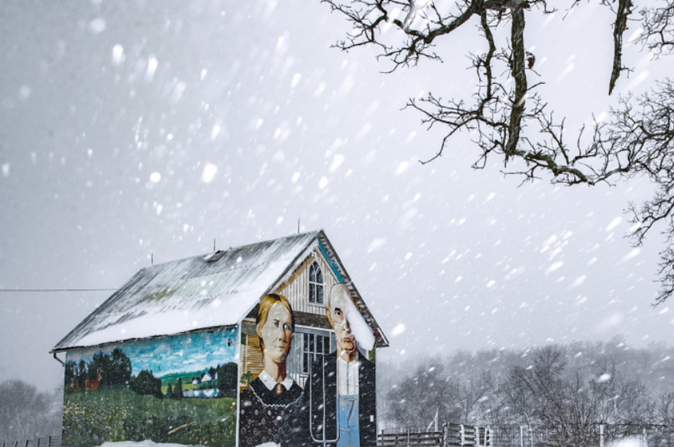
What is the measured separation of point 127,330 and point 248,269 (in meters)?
4.68

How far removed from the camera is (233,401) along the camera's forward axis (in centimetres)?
1905

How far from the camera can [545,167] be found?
7.52m

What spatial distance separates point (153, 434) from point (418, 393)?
163 feet

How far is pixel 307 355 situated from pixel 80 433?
937 cm

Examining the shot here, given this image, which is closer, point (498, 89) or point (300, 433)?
point (498, 89)

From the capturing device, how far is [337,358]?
22365mm

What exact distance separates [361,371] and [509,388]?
45.1m

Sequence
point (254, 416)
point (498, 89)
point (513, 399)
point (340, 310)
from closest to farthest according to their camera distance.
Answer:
point (498, 89)
point (254, 416)
point (340, 310)
point (513, 399)

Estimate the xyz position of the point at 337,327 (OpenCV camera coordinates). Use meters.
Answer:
(0.03, 3.52, 22.79)

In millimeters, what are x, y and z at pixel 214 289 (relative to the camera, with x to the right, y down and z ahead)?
(-4105, 2204, 22765)

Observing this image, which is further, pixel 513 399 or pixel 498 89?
pixel 513 399

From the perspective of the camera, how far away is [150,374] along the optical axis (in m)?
21.7

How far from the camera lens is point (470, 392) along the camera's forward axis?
75.7 m

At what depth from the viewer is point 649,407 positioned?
4735 centimetres

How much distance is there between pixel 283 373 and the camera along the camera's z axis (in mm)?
20338

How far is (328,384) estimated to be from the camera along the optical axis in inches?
855

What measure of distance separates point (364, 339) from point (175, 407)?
22.3ft

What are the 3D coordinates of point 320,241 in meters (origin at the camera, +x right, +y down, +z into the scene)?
(-0.56, 0.62, 23.09)

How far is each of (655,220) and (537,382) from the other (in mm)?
37306

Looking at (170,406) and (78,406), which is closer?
(170,406)

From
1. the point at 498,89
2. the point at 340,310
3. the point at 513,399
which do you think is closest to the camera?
the point at 498,89

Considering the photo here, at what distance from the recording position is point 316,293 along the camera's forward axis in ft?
73.5
